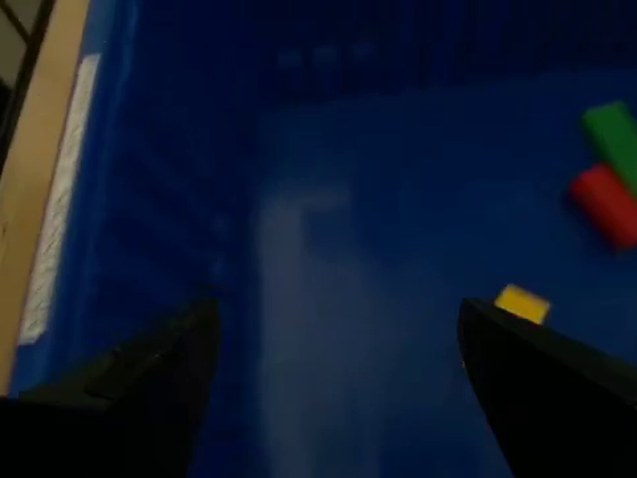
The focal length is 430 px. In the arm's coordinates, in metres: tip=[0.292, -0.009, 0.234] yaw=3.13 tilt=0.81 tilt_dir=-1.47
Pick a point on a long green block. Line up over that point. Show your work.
Long green block: at (627, 150)
Spot straight below the gripper: (353, 397)
Error right in the image ≈ 0.219 m
Error up in the image ≈ 0.173 m
Image right, in the arm's axes = (cos(yaw), sin(yaw)) = (cos(3.13), sin(3.13)) = (-1.000, 0.012)
Image up, in the arm's axes = (-sin(yaw), cos(yaw)) = (-0.012, -1.000)
Move = error right · image right + error up · image up = 0.219 · (-1.000, 0.012) + 0.173 · (-0.012, -1.000) = (-0.221, -0.170) m
New position = tip + move = (0.292, -0.009) + (-0.221, -0.170) = (0.071, -0.179) m
Length of the move = √((-0.221)² + (-0.170)²) = 0.279 m
Already lined up (within 0.02 m)? 0.279 ≥ 0.02, so no
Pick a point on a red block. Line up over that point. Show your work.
Red block: at (627, 223)
Spot straight below the gripper: (353, 397)
Error right in the image ≈ 0.199 m
Error up in the image ≈ 0.108 m
Image right, in the arm's axes = (cos(yaw), sin(yaw)) = (cos(3.13), sin(3.13)) = (-1.000, 0.012)
Image up, in the arm's axes = (-sin(yaw), cos(yaw)) = (-0.012, -1.000)
Move = error right · image right + error up · image up = 0.199 · (-1.000, 0.012) + 0.108 · (-0.012, -1.000) = (-0.200, -0.106) m
New position = tip + move = (0.292, -0.009) + (-0.200, -0.106) = (0.092, -0.115) m
Length of the move = √((-0.200)² + (-0.106)²) = 0.226 m
Already lined up (within 0.02 m)? 0.226 ≥ 0.02, so no
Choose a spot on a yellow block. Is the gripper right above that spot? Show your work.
Yellow block: at (516, 300)
Spot straight below the gripper: (353, 397)
Error right in the image ≈ 0.113 m
Error up in the image ≈ 0.056 m
Image right, in the arm's axes = (cos(yaw), sin(yaw)) = (cos(3.13), sin(3.13)) = (-1.000, 0.012)
Image up, in the arm's axes = (-sin(yaw), cos(yaw)) = (-0.012, -1.000)
Move = error right · image right + error up · image up = 0.113 · (-1.000, 0.012) + 0.056 · (-0.012, -1.000) = (-0.114, -0.055) m
New position = tip + move = (0.292, -0.009) + (-0.114, -0.055) = (0.178, -0.064) m
Length of the move = √((-0.114)² + (-0.055)²) = 0.127 m
Lined up (within 0.02 m)? 0.127 ≥ 0.02, so no
